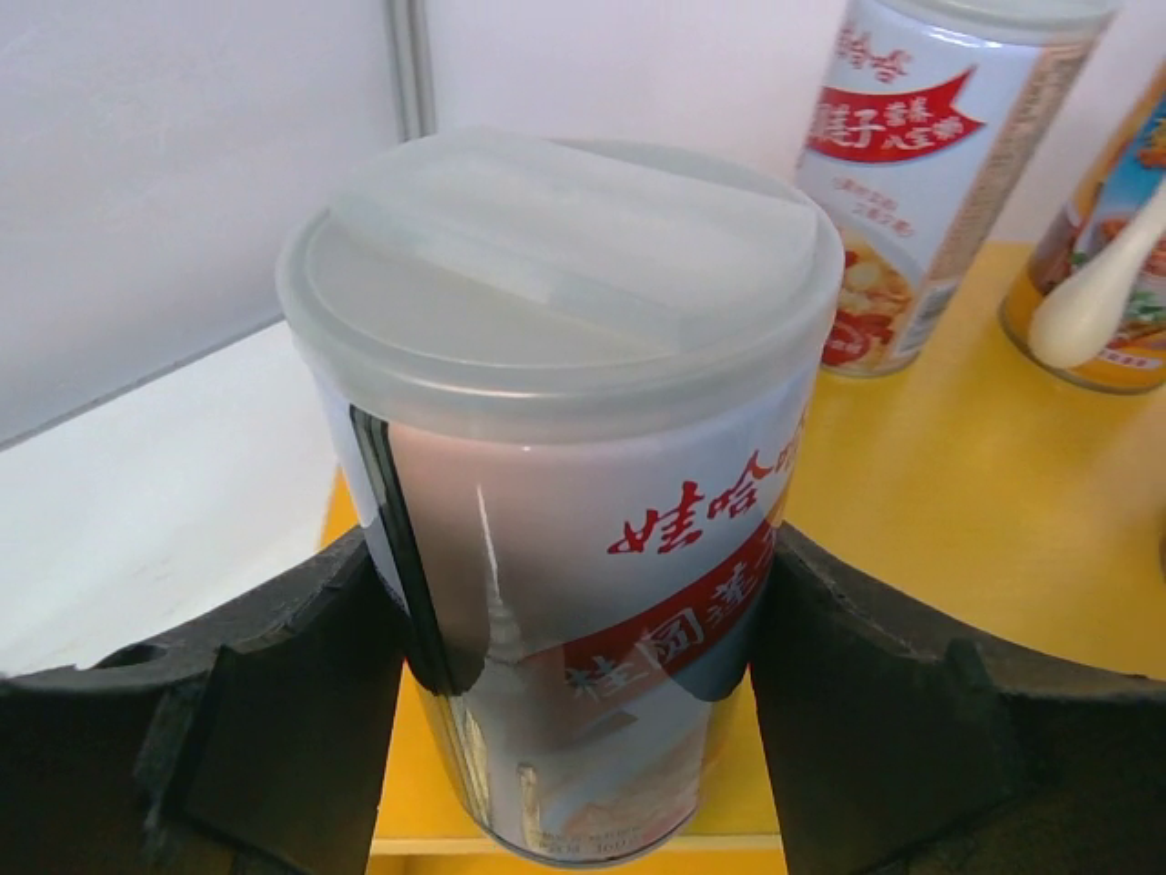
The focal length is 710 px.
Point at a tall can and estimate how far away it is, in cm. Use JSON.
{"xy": [940, 99], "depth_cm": 18.2}
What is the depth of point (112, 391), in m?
0.72
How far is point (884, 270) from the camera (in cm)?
22.1
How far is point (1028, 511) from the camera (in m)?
0.22
